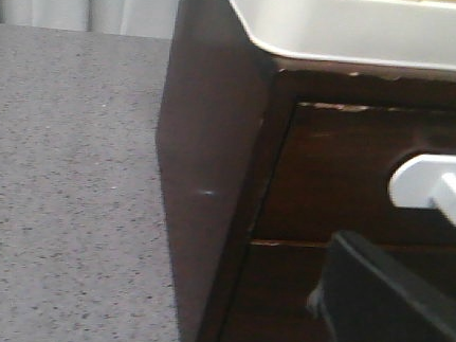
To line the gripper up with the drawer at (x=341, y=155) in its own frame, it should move 9 centimeters right and 3 centimeters down.
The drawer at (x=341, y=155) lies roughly 15 centimeters from the fingertips.
